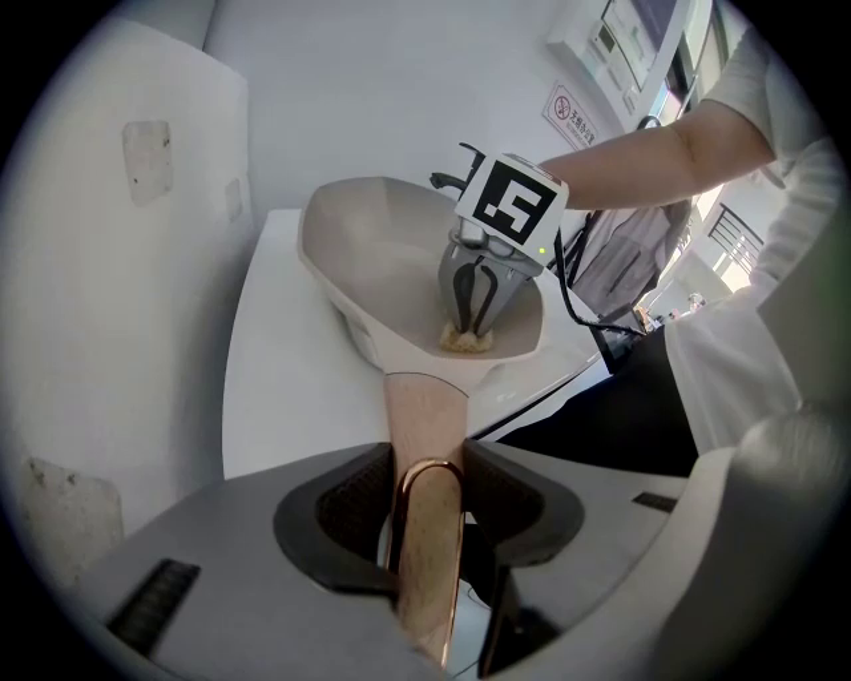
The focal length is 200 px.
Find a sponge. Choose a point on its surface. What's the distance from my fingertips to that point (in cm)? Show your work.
Where the fingertips would meet: at (439, 434), depth ≈ 11.0 cm
Sponge: at (454, 341), depth ≈ 25.0 cm
Forward = object depth − fingertip depth = 25.0 − 11.0 = 14.0 cm
Right of the fingertips ≈ 2.7 cm
Down from the fingertips ≈ -5.6 cm
Straight-line distance = √(forward² + right² + down²) = √(14.0² + 2.7² + (-5.6)²) = 15.3 cm
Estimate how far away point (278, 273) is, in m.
0.20
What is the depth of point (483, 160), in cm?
11.8
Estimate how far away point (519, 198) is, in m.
0.13
